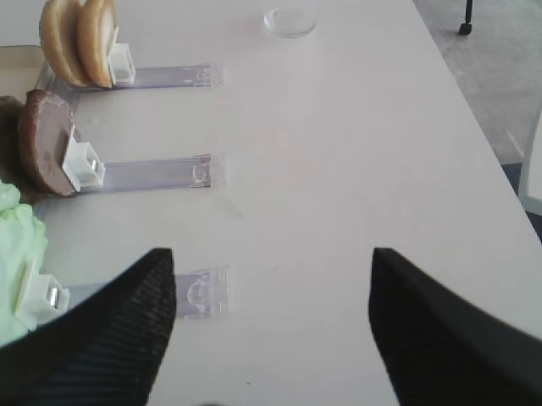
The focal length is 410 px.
Q: How far off is the lettuce near (17, 245) from whoever took this picture? I need it in metres. Leave out the unit.
A: 0.255
Q: Say whether the lettuce near (17, 245) is left of the gripper. Write 1 for yes and 0 for no.
A: 1
